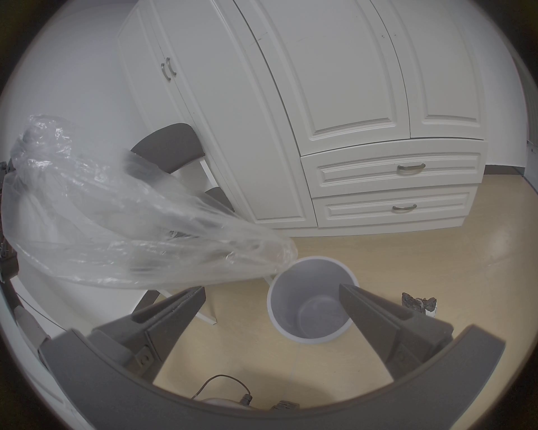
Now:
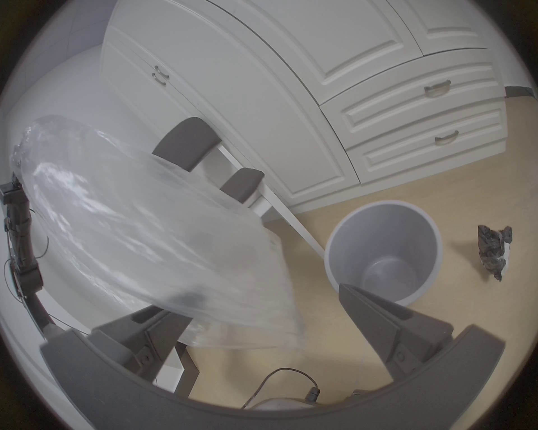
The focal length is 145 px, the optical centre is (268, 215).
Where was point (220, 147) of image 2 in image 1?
[202, 161]
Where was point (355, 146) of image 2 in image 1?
[320, 197]
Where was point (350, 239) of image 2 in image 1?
[294, 279]
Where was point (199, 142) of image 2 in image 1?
[184, 151]
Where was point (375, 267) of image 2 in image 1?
[312, 302]
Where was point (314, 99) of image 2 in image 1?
[298, 149]
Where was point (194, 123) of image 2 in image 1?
[185, 130]
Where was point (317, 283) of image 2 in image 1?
[262, 306]
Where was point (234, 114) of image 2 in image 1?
[224, 136]
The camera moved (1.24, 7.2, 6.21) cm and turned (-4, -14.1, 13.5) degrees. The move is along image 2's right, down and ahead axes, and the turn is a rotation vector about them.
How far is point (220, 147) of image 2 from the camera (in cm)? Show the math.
Same point in image 1: (202, 161)
Lens distortion: too large to triangulate
Estimated depth ≈ 60.8 cm
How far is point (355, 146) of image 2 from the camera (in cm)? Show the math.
Same point in image 1: (320, 197)
Lens distortion: too large to triangulate
Estimated depth ≈ 45.6 cm
